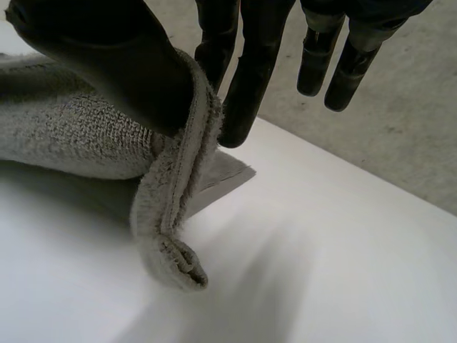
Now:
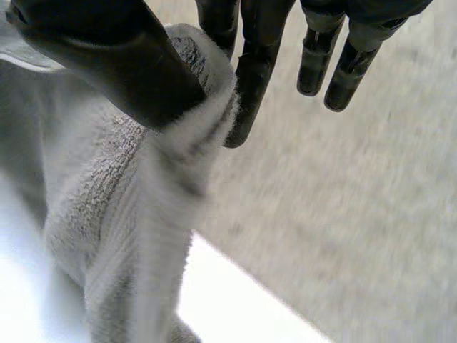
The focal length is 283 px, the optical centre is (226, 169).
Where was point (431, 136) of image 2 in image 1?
out of view
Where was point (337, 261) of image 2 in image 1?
[406, 113]
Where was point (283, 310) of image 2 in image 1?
[355, 168]
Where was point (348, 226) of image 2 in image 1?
[416, 75]
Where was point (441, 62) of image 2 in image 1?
out of view
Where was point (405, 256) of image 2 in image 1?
out of view
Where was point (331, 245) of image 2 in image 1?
[399, 99]
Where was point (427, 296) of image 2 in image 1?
out of view
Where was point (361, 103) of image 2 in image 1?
out of view
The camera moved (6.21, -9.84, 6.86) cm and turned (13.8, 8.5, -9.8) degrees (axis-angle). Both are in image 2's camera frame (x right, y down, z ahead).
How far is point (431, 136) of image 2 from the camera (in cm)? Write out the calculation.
In image 1: out of view, so can't triangulate
Depth by eye ≈ 51.7 cm
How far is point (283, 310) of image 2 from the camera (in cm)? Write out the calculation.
In image 1: (355, 168)
Lens distortion: small
With the camera's turn undone = (355, 168) rotated by (-13.8, -8.5, 9.8) degrees = (303, 254)
Shift in y = 254 - 310 = -56 px
Pixels from centre = 254 - 169 = 85 px
Depth = (focal length × move down - pixels from centre × move ahead) / shift = (283 × (-9.84) - 85 × 6.86) / (-56) = (-2784.72 - 583.1) / (-56) = -3367.82 / (-56) = 60.1 cm
